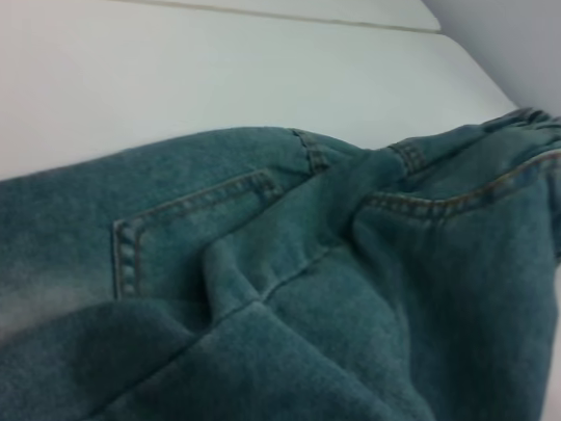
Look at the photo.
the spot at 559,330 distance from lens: 41.5 cm.
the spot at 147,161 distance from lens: 27.9 cm.
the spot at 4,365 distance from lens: 19.0 cm.
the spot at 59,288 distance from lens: 21.7 cm.
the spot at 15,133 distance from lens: 25.2 cm.
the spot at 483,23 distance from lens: 68.2 cm.
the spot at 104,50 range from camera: 31.8 cm.
